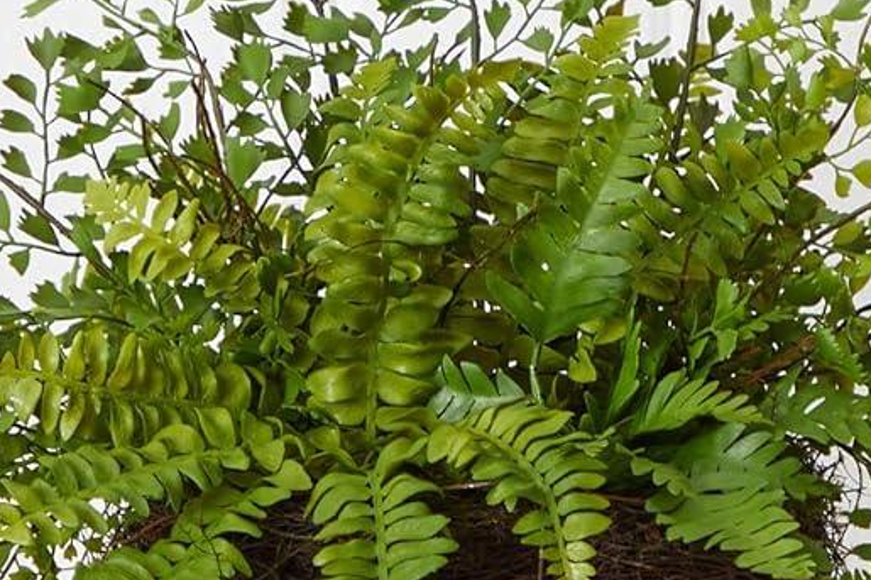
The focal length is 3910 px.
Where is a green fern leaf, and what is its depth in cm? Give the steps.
Location: (386, 251)
Opposite edges: (354, 432), (421, 83)
Size in the image = sqrt((421 - 354)^2 + (432 - 83)^2) = 355 px
Real size ≈ 9.5 cm
Distance from the camera = focal length * real size / size in the image = 3910 * 9.5 / 355 = 104.6 cm
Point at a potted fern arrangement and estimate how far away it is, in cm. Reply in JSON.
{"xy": [465, 386], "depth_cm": 104.5}
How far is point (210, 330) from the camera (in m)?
1.073
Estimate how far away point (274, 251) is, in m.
1.081
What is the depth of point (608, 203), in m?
1.041
